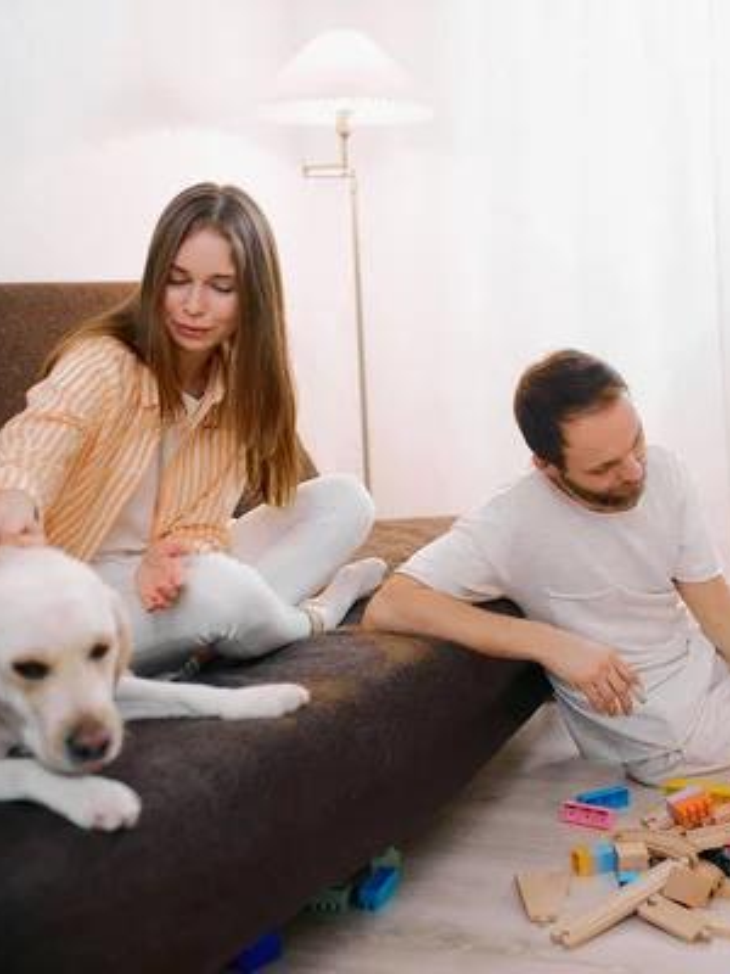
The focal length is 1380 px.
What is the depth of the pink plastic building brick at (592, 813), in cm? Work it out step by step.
Edges: (560, 809), (615, 822)
Physical span ≈ 9.3 cm
Span in pixels = √((615 - 560)² + (822 - 809)²) = 57 px
Distance from the camera = focal length · physical span / span in pixels = 1380 · 9.3 / 57 = 225.2 cm
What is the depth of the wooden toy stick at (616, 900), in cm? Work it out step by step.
Edges: (553, 941), (681, 864)
Physical span ≈ 20.5 cm
Span in pixels = √((681 - 553)² + (941 - 864)²) = 149 px
Distance from the camera = focal length · physical span / span in pixels = 1380 · 20.5 / 149 = 189.9 cm
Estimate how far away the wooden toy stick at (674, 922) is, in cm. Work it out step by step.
Edges: (639, 907), (711, 937)
Physical span ≈ 10.6 cm
Span in pixels = √((711 - 639)² + (937 - 907)²) = 78 px
Distance from the camera = focal length · physical span / span in pixels = 1380 · 10.6 / 78 = 187.5 cm
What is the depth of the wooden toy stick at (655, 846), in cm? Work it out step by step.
Edges: (613, 841), (697, 850)
Physical span ≈ 12.5 cm
Span in pixels = √((697 - 613)² + (850 - 841)²) = 84 px
Distance from the camera = focal length · physical span / span in pixels = 1380 · 12.5 / 84 = 205.4 cm
